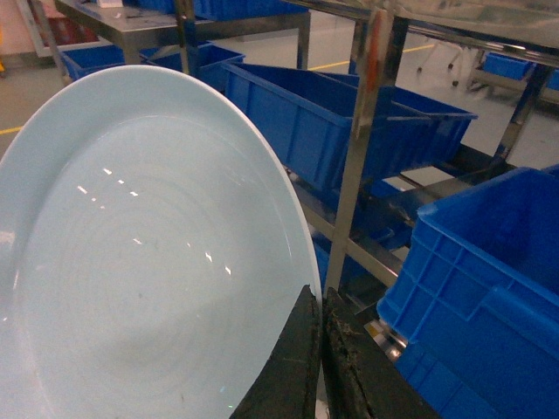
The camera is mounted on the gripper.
What's the camera's distance to the spot at (516, 205)? Tell me briefly. 69.8 cm, roughly.
Distance from camera to the spot at (335, 273) minus distance to the spot at (15, 285): what is it? Tell me briefly. by 58.7 cm
From the spot at (516, 205), how far is the spot at (335, 273)? Tell me briefly. They're about 38.7 cm apart.
Which one is closer to the lens, the spot at (31, 289) or the spot at (173, 111), in this image? Tell me briefly. That's the spot at (173, 111).
Estimate the distance that separates the spot at (44, 374) and the spot at (15, 285). Tell me briefly. Estimated: 4.5 cm.
the depth at the spot at (44, 374)? Tell me briefly. 15.4 cm from the camera.
Range to the spot at (75, 142)? Tell me briefly. That's 15.5 cm.
